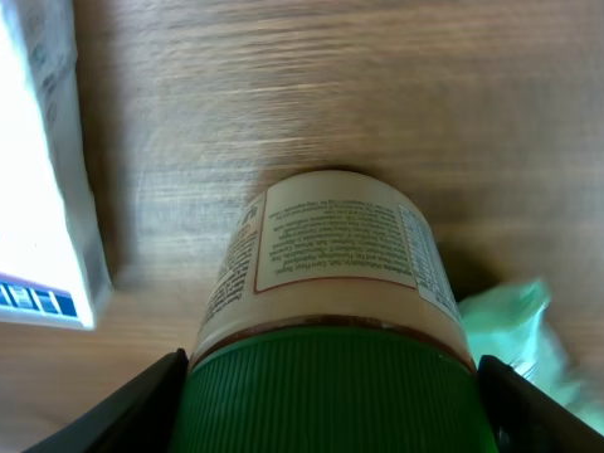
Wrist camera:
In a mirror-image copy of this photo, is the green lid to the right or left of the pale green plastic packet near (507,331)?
right
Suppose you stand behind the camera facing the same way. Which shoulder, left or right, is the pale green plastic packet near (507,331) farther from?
left
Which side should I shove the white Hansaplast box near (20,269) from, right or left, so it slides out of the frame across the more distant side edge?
left
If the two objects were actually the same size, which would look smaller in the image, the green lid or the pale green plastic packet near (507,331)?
the pale green plastic packet
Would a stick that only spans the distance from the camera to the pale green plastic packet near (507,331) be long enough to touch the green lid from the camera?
yes
